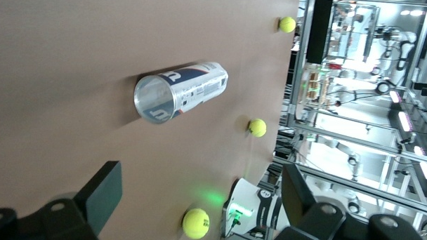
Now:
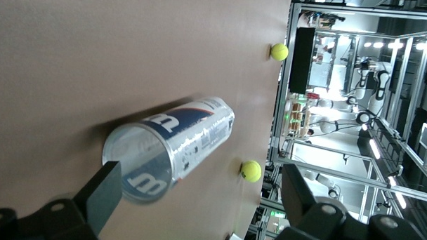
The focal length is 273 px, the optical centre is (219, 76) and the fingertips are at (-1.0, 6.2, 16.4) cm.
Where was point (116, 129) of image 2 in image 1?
[142, 79]
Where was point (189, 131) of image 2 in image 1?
[187, 82]
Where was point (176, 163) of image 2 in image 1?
[177, 100]
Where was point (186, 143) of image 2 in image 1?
[184, 89]
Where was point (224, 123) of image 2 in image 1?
[217, 80]
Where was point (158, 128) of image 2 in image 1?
[167, 79]
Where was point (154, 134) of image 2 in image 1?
[164, 82]
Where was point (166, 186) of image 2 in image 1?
[171, 114]
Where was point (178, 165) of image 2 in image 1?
[178, 101]
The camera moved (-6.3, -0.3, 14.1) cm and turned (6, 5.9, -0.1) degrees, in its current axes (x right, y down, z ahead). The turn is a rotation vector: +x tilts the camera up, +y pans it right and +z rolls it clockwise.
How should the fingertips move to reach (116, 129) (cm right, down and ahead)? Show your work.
Same point in image 1: (142, 79)
Lens distortion: small
Without the rotation = (142, 79) rotated by (-6, -5.9, 0.1) degrees = (110, 108)
Parallax in y = 108 − 129 = -21 px
Pixels from centre = 108 − 76 = 32 px
Depth = (focal length × move down − pixels from centre × move ahead) / parallax = (273 × (-0.3) − 32 × 14.1) / (-21) = (-81.9 − 451.2) / (-21) = -533.1 / (-21) = 25.4 cm
Right of the camera = (x − centre x) × depth / focal length = (116 − 219) × 25.4 / 273 = -9.6 cm
Down from the camera = (y − centre y) × depth / focal length = (129 − 76) × 25.4 / 273 = 4.9 cm
From the fingertips = (right, down, depth) − fingertips = (-9.6, 4.9, 25.4) − (-1.0, 6.2, 16.4) = (-8.6, -1.3, 9.0) cm
If I closed now, would that point be between the fingertips? no
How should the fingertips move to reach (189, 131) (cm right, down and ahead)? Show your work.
Same point in image 1: (187, 82)
Lens distortion: small
Without the rotation = (187, 82) rotated by (-6, -5.9, 0.1) degrees = (158, 111)
Parallax in x = 158 − 189 = -31 px
Pixels from centre = 158 − 219 = -61 px
Depth = (focal length × move right − pixels from centre × move ahead) / parallax = (273 × (-6.3) − (-61) × 14.1) / (-31) = (-1719.9 − (-860.1)) / (-31) = -859.8 / (-31) = 27.7 cm
Right of the camera = (x − centre x) × depth / focal length = (189 − 219) × 27.7 / 273 = -3.0 cm
Down from the camera = (y − centre y) × depth / focal length = (131 − 76) × 27.7 / 273 = 5.6 cm
From the fingertips = (right, down, depth) − fingertips = (-3.0, 5.6, 27.7) − (-1.0, 6.2, 16.4) = (-2.0, -0.6, 11.3) cm
If I closed now, would that point be between the fingertips? no
